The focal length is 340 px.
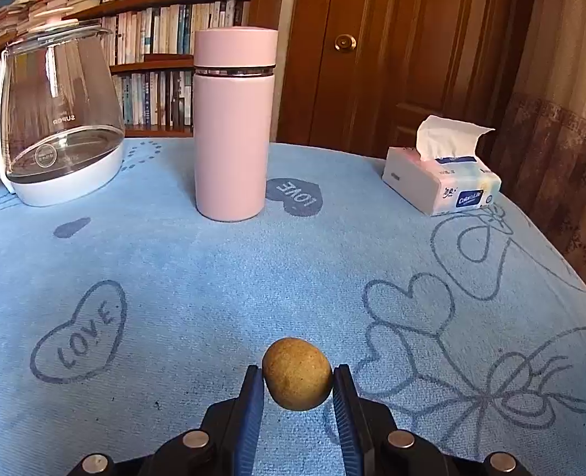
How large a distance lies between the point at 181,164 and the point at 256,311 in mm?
239

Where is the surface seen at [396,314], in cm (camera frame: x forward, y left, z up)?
(21.6, -7.0, -5.0)

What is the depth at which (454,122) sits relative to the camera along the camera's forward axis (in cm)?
33.2

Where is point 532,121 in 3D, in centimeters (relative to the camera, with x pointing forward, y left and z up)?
(73.7, -66.0, 35.8)

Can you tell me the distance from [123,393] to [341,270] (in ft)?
0.554

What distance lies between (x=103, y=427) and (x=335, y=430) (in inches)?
4.59

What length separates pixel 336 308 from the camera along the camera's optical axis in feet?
0.707

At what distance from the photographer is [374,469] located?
0.064 m

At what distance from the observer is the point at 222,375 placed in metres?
0.165

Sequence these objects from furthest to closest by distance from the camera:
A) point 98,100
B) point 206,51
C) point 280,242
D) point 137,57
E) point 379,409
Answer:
point 137,57 > point 98,100 > point 280,242 > point 206,51 > point 379,409

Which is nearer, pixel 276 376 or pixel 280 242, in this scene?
pixel 276 376

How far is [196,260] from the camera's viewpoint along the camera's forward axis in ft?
0.778

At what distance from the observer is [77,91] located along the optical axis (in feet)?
0.894

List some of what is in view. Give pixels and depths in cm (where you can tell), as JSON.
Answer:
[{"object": "glass kettle", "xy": [50, 129]}, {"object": "small round tan fruit", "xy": [296, 374], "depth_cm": 10.7}, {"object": "tissue box", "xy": [442, 184], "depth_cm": 32.4}, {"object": "blue tablecloth", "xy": [169, 278], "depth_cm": 21.9}, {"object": "pink flask", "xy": [235, 124], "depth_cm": 24.6}]

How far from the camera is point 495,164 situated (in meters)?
0.933

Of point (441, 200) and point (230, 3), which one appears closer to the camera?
point (441, 200)

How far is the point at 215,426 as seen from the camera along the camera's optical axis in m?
0.080

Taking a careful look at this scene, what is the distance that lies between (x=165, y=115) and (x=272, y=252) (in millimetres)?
1110
